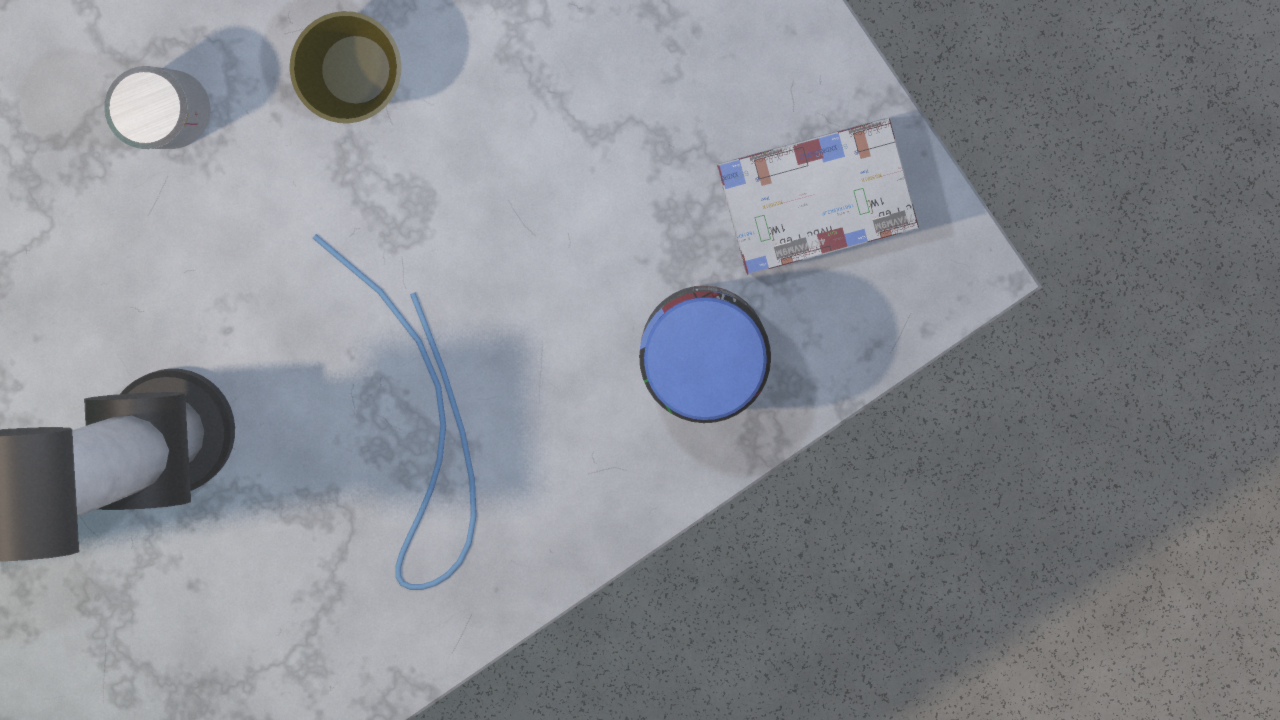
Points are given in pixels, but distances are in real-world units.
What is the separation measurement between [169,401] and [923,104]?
125.1 centimetres

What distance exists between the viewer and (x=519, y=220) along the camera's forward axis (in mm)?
2623

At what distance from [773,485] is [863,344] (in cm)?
92.9

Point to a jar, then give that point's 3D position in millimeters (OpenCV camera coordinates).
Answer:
[704,354], at (41, -4, 2491)

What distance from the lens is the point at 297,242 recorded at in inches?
103.35

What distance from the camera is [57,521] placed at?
2.143m

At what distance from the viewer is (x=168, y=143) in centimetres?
250.0

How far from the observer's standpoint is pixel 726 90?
261.7 cm

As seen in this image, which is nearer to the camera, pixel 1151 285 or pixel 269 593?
pixel 269 593

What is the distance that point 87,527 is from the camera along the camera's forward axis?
2.637 m

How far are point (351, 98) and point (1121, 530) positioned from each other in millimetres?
1171

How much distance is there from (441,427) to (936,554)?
101.3 cm

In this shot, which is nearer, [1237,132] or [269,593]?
[269,593]

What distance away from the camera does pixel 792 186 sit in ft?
8.373

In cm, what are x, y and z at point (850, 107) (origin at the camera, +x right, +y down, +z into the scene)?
(14.1, -17.0, 261.7)

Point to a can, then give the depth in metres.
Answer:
(156, 108), 2.487 metres

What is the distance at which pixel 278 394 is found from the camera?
2631 mm

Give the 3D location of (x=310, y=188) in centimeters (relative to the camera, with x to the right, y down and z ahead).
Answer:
(-22.2, -11.5, 262.3)
